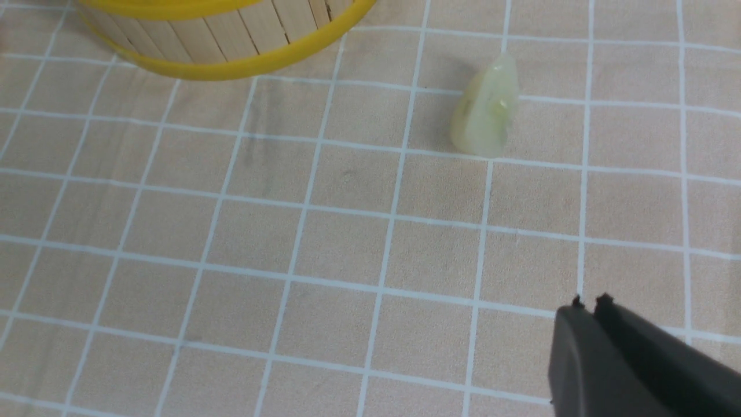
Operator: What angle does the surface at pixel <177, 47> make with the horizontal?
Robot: around 90°
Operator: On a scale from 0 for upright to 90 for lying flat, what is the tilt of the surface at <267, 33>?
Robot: around 1°
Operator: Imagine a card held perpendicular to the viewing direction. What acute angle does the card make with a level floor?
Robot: around 22°
